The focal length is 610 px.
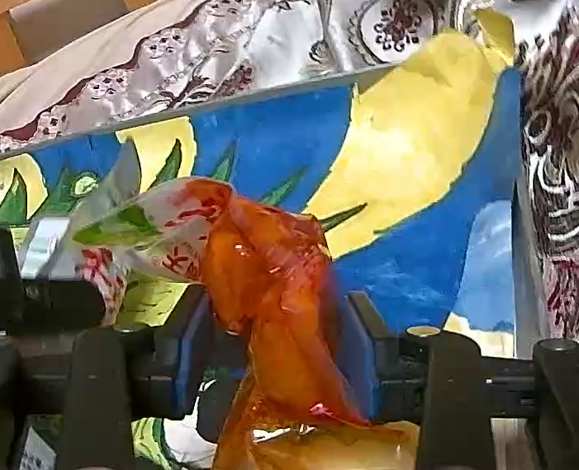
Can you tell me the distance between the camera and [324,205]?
29.1 cm

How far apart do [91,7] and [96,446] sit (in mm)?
707

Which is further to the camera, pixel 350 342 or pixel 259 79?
pixel 259 79

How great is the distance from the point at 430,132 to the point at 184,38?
34.1 centimetres

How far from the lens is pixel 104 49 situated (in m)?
0.601

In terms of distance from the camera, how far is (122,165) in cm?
37.0

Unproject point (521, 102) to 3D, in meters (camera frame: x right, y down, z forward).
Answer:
(0.093, -0.051, 0.230)

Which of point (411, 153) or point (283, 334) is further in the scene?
point (411, 153)

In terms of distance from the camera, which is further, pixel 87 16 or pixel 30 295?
pixel 87 16

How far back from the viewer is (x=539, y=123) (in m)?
0.234

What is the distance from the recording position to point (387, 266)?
24.1 cm

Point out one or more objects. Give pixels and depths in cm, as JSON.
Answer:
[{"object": "crumpled orange snack packet", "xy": [271, 298], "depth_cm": 14.2}]

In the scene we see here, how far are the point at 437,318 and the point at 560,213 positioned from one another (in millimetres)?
61

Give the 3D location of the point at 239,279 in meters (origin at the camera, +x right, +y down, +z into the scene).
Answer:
(-0.011, 0.011, 0.144)

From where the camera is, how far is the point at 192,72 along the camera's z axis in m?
0.508

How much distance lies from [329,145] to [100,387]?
9.88 inches

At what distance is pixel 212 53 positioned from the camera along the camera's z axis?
1.679 ft

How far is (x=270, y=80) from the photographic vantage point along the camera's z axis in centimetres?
42.4
